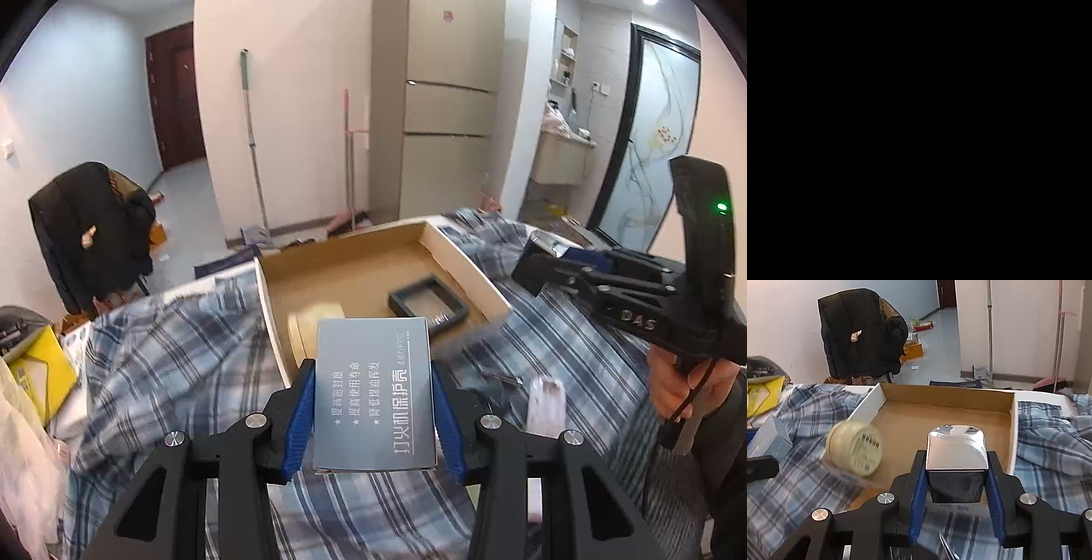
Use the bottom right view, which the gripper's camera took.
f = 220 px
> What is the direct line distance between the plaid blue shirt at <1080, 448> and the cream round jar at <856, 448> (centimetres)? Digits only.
27
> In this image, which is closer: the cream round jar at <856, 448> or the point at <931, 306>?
cream round jar at <856, 448>
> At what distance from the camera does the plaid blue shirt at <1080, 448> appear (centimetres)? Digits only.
22
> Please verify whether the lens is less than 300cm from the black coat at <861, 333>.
yes
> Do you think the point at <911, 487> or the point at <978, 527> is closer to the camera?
point at <911, 487>
